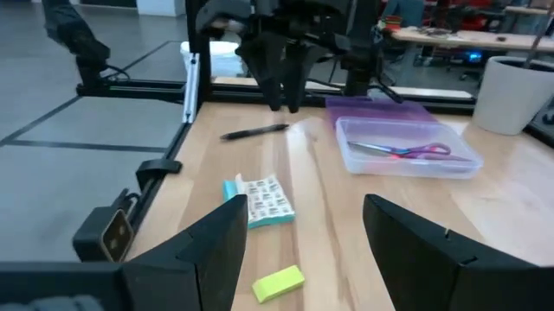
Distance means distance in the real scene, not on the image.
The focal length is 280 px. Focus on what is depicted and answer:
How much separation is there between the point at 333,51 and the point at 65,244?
4.811 feet

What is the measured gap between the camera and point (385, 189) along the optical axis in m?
0.41

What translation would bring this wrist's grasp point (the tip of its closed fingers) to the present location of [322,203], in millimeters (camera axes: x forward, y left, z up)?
(270, -49, -45)

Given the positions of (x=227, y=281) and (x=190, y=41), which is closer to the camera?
(x=227, y=281)

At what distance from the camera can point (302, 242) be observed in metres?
0.32

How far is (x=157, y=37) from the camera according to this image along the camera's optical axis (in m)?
4.07

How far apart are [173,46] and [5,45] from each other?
2.16m

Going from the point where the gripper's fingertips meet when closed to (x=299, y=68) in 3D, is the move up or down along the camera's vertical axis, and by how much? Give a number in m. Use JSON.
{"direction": "up", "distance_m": 0.116}

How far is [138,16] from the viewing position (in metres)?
4.99

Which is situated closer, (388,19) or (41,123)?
(41,123)

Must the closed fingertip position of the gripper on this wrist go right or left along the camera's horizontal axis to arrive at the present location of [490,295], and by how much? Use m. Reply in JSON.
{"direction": "right", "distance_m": 0.028}

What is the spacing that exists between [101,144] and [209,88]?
169.8 centimetres

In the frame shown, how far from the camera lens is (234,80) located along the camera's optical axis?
0.76 meters

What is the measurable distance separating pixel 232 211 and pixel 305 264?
0.23m

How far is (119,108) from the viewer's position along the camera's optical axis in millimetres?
2418

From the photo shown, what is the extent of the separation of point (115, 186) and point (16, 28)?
494.0 centimetres

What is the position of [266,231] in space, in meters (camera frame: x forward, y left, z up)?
(0.331, 0.015, -0.089)

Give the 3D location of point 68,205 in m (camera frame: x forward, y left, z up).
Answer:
(1.443, 1.090, -0.252)

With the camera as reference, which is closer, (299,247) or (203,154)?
(299,247)

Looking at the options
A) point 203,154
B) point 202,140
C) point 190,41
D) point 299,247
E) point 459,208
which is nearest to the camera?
point 299,247

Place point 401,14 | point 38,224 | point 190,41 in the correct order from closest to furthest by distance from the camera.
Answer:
point 190,41 → point 38,224 → point 401,14

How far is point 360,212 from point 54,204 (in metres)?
1.68

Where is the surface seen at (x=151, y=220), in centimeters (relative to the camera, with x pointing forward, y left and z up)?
(33.4, 15.2, -7.7)

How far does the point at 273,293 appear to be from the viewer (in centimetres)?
26.2

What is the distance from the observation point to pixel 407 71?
2759 millimetres

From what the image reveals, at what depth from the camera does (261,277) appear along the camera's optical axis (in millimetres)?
281

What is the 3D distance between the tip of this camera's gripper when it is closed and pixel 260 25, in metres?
0.22
